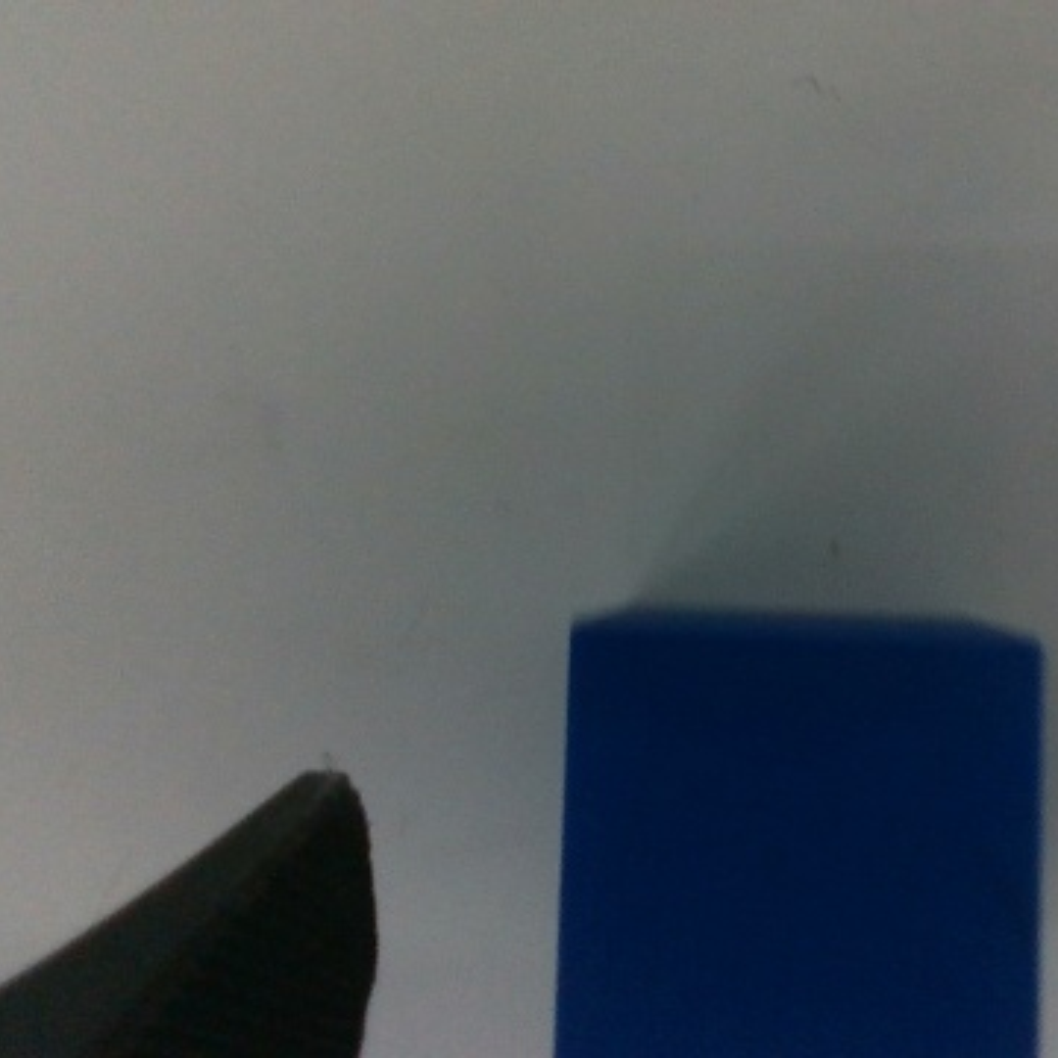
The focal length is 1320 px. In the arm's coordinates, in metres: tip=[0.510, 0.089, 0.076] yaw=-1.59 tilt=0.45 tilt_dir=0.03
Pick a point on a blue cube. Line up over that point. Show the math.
Blue cube: at (806, 833)
Going straight down, the gripper lands at: (759, 870)
Gap right in the picture ≈ 0.004 m
Gap up in the picture ≈ 0.004 m
Picture right, in the arm's axes = (cos(yaw), sin(yaw)) = (cos(-1.59), sin(-1.59)) = (-0.019, -1.000)
Picture up, in the arm's axes = (-sin(yaw), cos(yaw)) = (1.000, -0.019)
Move = gap right * picture right + gap up * picture up = 0.004 * (-0.019, -1.000) + 0.004 * (1.000, -0.019) = (0.004, -0.004) m
Goal = tip + move = (0.510, 0.089) + (0.004, -0.004) = (0.514, 0.085) m
Distance to move = sqrt(0.004^2 + (-0.004)^2) = 0.006 m
Lined up before moving (within 0.02 m)? 0.006 < 0.02, so yes
